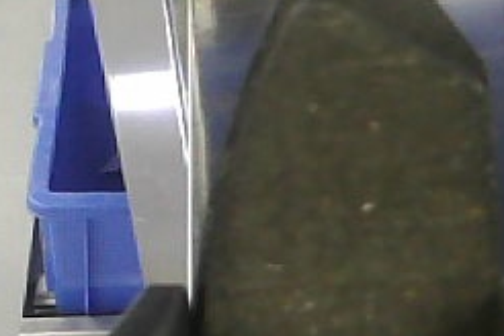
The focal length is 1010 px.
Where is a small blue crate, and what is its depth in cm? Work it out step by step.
Location: (80, 164)
Edges: (47, 44), (100, 313)
Apparent size = √((100 - 47)² + (313 - 44)²) = 274 px
Real size ≈ 26.4 cm
Distance from the camera = focal length × real size / apparent size = 1010 × 26.4 / 274 = 97.3 cm
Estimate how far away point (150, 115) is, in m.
0.709
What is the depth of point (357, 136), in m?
0.110
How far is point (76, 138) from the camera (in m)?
0.974
